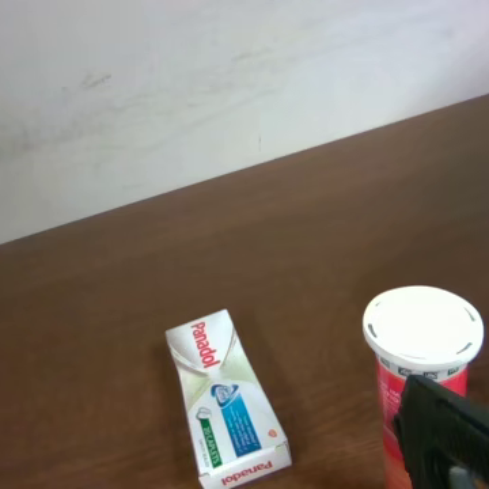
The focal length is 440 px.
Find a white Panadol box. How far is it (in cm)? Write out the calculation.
Pixel: (237, 433)
Edge pixels: (186, 413), (260, 387)
Span in the image = √((260 - 186)² + (413 - 387)²) = 78 px
Actual span ≈ 4.8 cm
Depth = focal length × actual span / span in the image = 440 × 4.8 / 78 = 27.1 cm
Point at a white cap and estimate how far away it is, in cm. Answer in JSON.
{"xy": [421, 321], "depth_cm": 14.3}
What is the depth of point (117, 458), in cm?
28.9
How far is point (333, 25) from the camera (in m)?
0.548
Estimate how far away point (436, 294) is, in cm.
14.9
